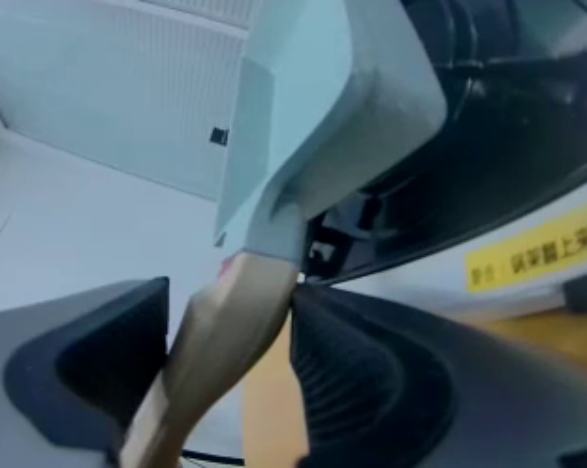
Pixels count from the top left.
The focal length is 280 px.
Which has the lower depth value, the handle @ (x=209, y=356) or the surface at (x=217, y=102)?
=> handle @ (x=209, y=356)
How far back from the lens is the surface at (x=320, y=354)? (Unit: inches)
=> 3.6
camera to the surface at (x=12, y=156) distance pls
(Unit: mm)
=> 1337
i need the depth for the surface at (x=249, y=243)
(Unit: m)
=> 0.088
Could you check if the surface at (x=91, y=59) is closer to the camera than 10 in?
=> No.
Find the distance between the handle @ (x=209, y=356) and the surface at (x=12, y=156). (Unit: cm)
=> 231.5
